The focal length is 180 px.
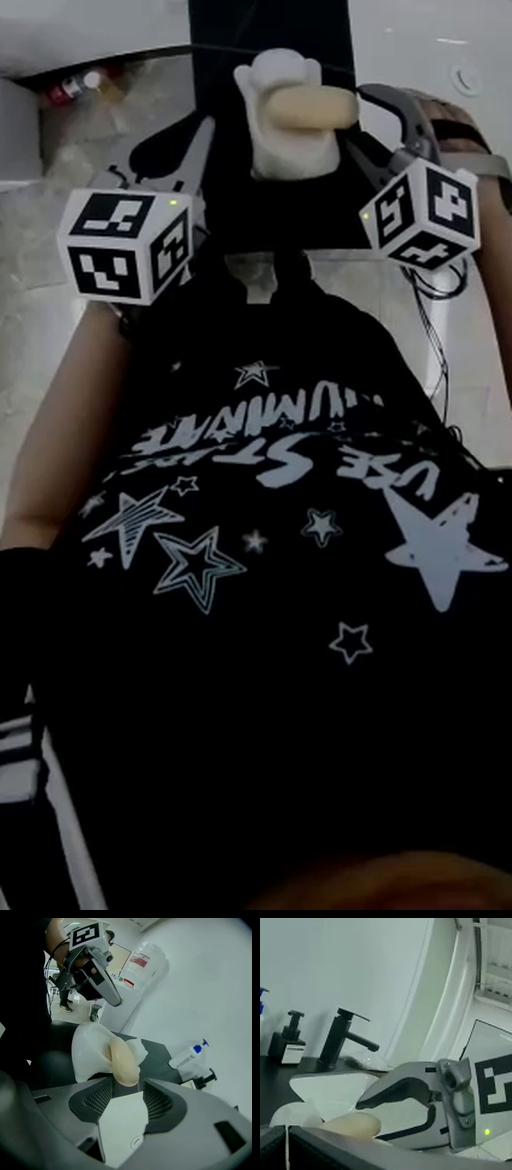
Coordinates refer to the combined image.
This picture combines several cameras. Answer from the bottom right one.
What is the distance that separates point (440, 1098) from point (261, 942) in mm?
412

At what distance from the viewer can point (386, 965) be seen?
74.8 centimetres

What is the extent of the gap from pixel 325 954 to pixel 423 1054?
224.2 cm

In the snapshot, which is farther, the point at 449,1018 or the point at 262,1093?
the point at 449,1018

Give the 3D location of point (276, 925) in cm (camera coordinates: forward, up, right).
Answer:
(30.1, 26.4, -20.5)

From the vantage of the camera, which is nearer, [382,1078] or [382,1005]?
[382,1078]

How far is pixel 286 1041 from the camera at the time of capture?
36.8 centimetres

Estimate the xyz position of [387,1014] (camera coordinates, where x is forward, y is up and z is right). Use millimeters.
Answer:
(898, 139, 9)

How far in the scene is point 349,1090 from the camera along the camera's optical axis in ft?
1.896

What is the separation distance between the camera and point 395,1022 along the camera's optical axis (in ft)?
3.349

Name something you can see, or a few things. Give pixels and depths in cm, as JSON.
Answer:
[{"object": "black tap", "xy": [346, 1035], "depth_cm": 53.3}, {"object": "black dispenser", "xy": [289, 1040], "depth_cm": 38.2}, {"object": "white basin", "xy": [319, 1087], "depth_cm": 44.4}]

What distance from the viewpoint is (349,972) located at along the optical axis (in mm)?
568

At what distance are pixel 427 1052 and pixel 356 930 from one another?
217.8 centimetres

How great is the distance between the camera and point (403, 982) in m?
0.946

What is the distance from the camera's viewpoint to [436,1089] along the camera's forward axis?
23.3cm

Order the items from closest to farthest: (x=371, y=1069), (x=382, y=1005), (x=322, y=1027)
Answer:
(x=322, y=1027), (x=371, y=1069), (x=382, y=1005)

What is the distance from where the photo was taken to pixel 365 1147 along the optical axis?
86 mm

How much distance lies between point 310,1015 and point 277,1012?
0.363ft
